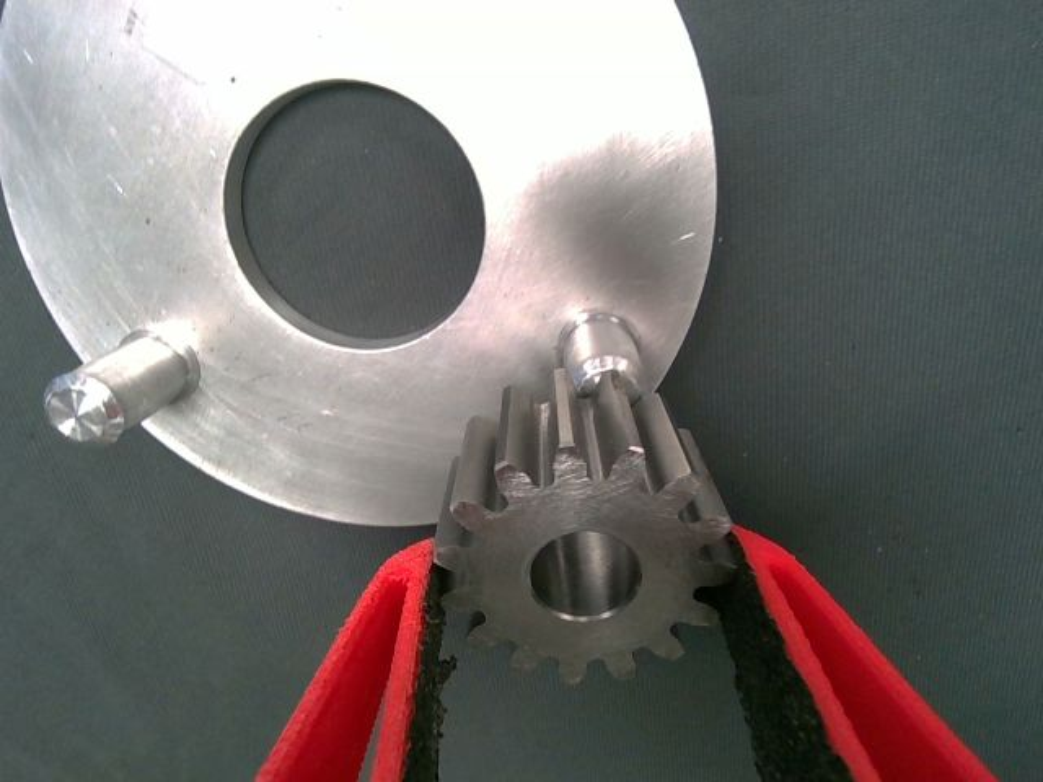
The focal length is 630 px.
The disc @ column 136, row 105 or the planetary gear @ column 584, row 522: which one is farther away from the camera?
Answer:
the disc
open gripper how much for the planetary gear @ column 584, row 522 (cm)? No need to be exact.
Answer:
4 cm
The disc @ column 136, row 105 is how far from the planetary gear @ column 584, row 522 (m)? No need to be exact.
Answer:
0.11 m
